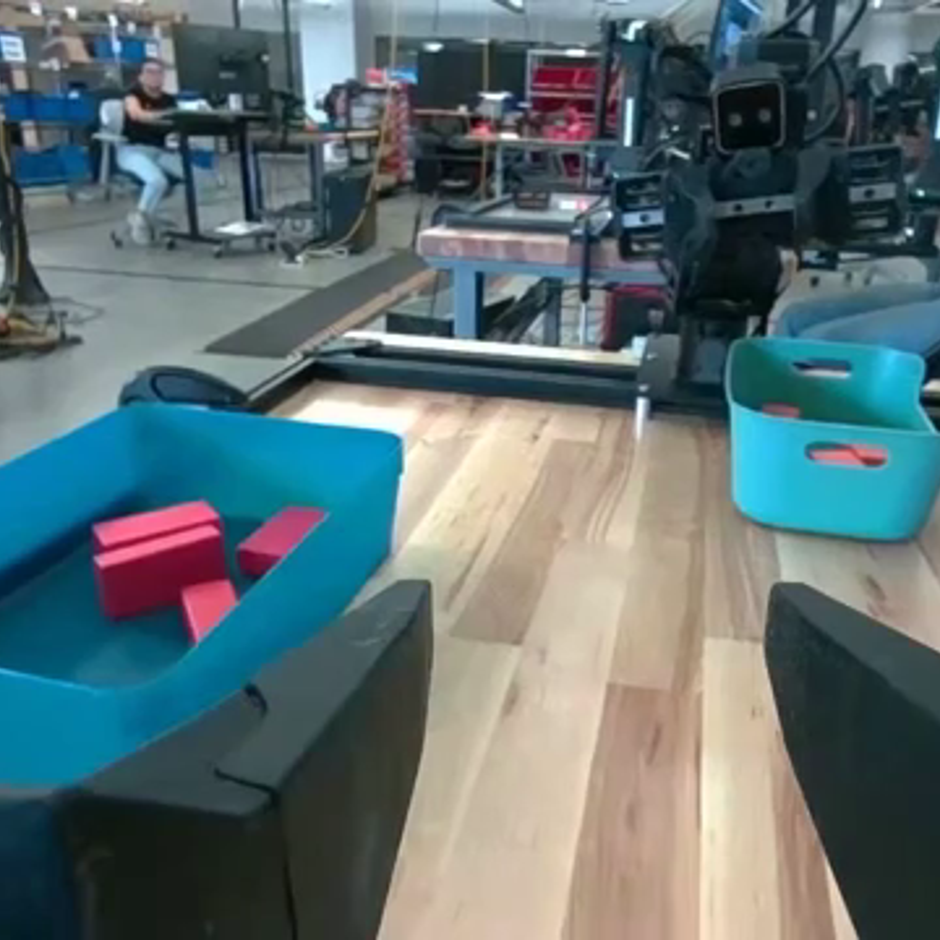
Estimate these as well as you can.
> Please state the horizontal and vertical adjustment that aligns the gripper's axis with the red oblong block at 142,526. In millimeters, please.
Move the gripper 220 millimeters left and 120 millimeters down.
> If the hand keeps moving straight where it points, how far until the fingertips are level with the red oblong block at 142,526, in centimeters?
Estimated 31.2 centimeters.
